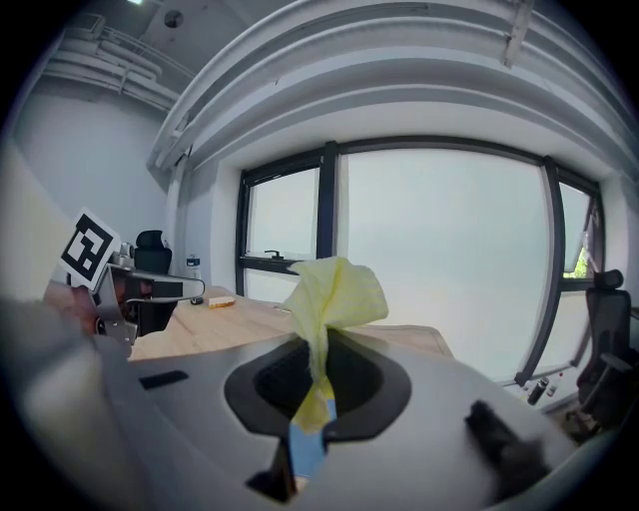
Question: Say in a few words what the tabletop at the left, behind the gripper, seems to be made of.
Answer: Light-coloured wood

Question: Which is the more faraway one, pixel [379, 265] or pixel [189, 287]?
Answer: pixel [379, 265]

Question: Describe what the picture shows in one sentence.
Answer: A fisheye view from a gripper shows a thin, crumpled yellow cloth-like item held up in front of a light wooden table, with large frosted windows, white overhead pipes and office chairs in the room beyond.

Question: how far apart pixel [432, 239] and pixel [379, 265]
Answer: About 0.360 m, straight-line.

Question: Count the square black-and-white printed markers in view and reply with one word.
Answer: One

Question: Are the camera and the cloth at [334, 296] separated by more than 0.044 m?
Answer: yes

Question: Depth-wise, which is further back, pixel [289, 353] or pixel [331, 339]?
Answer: I'd go with pixel [331, 339].

